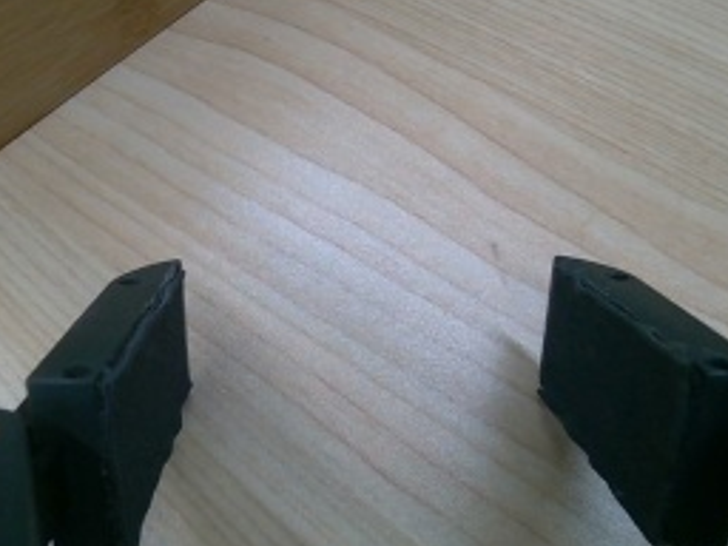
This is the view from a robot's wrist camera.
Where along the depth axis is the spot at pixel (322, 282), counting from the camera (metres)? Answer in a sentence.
The spot at pixel (322, 282) lies at roughly 0.116m from the camera.
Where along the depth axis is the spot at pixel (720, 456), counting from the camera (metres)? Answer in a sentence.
The spot at pixel (720, 456) lies at roughly 0.067m from the camera.
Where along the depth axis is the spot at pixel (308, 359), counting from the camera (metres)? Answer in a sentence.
The spot at pixel (308, 359) lies at roughly 0.108m from the camera.
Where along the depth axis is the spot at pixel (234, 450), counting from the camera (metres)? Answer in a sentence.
The spot at pixel (234, 450) lies at roughly 0.099m from the camera.
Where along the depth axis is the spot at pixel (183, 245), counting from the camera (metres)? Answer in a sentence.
The spot at pixel (183, 245) lies at roughly 0.117m from the camera.
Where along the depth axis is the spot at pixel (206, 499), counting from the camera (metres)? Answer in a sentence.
The spot at pixel (206, 499) lies at roughly 0.095m from the camera.
